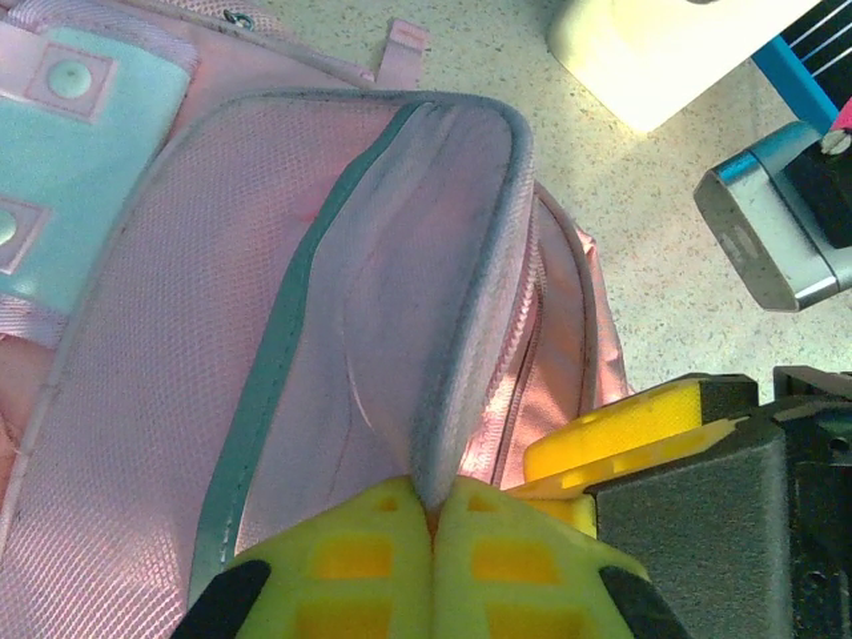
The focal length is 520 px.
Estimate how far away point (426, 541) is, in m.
0.07
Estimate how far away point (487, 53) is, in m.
0.39
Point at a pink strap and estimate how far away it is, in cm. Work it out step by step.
Pixel: (401, 67)
Edge pixels: (384, 52), (421, 62)
Size in the image = √((421 − 384)² + (62 − 52)²) = 38 px
True size ≈ 2.7 cm
Depth = focal length × true size ÷ size in the image = 520 × 2.7 ÷ 38 = 36.9 cm
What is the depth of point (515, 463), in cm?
19.3
